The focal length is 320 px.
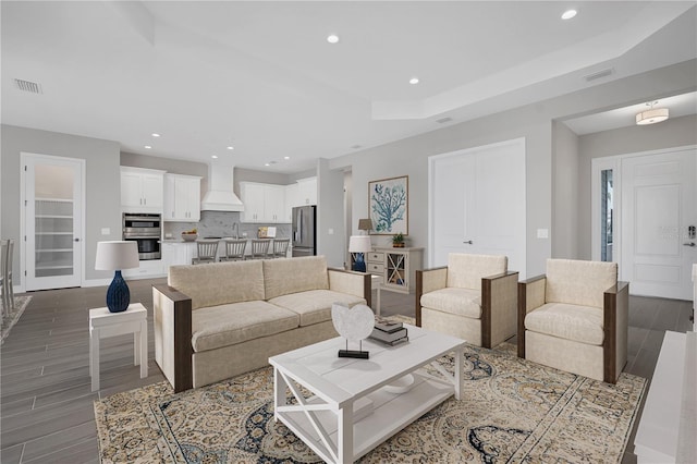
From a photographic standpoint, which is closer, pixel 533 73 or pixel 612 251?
pixel 533 73

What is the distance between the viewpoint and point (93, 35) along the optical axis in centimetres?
281

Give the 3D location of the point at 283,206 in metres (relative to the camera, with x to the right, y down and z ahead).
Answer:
(-1.94, -0.77, 9.62)

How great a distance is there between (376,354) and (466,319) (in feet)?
5.12

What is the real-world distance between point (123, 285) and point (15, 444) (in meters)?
1.02

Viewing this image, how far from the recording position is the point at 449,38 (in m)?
3.11

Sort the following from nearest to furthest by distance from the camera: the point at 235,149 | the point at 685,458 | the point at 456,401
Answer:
the point at 685,458 → the point at 456,401 → the point at 235,149

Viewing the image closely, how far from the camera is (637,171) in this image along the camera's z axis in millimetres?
5004

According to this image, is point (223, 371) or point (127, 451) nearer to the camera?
point (127, 451)

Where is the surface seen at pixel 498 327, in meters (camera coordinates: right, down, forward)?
(1.37, 0.87, 2.95)

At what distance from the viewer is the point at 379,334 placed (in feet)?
6.33

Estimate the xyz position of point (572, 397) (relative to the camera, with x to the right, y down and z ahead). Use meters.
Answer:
(1.45, 1.07, 2.08)

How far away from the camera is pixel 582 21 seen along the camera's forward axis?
9.48 feet

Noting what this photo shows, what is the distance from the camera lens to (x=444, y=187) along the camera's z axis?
5379 millimetres

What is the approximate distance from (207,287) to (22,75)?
335 centimetres

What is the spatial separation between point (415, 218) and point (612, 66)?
324cm

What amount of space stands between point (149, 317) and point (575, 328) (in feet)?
14.6

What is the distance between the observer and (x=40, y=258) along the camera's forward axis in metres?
5.54

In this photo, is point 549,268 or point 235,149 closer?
point 549,268

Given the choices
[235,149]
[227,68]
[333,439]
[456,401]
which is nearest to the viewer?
[333,439]

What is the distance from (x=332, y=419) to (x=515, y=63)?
405 centimetres

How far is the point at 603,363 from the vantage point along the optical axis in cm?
226

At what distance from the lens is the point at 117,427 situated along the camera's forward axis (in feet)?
5.76
